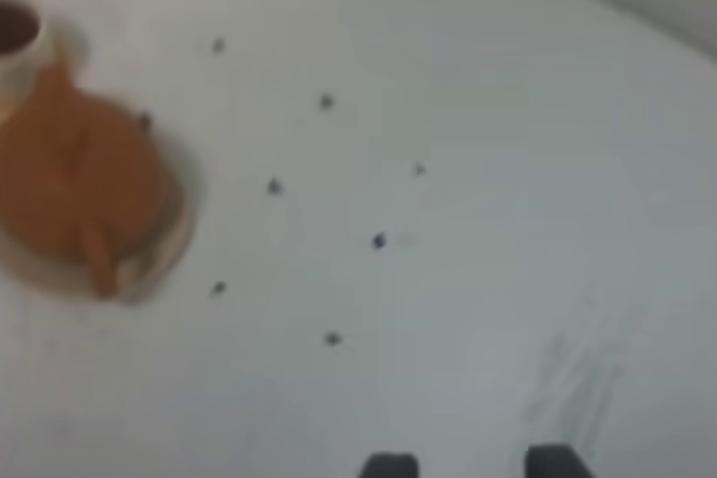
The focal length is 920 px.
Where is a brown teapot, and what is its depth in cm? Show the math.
Location: (76, 180)
Opposite edges: (30, 248), (126, 111)
Size in pixels = sqrt((126 - 30)^2 + (248 - 111)^2) = 167 px
Real size ≈ 8.6 cm
Depth = focal length * real size / size in pixels = 920 * 8.6 / 167 = 47.4 cm
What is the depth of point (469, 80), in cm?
59.7
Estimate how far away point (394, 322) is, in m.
0.517
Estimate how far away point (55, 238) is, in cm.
46.4
